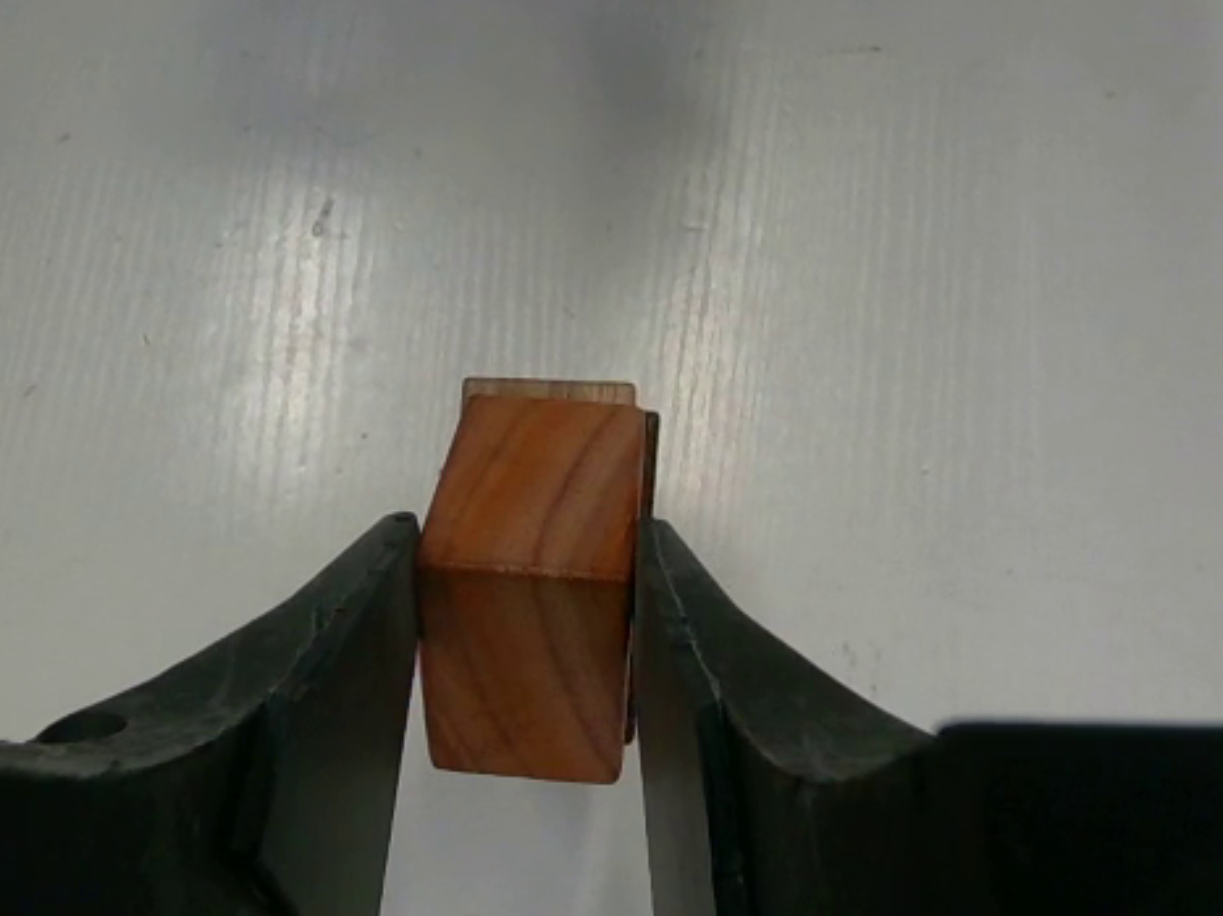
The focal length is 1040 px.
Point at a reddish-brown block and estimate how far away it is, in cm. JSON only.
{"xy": [526, 557], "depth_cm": 13.7}
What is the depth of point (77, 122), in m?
0.28
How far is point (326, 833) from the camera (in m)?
0.09
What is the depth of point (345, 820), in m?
0.10
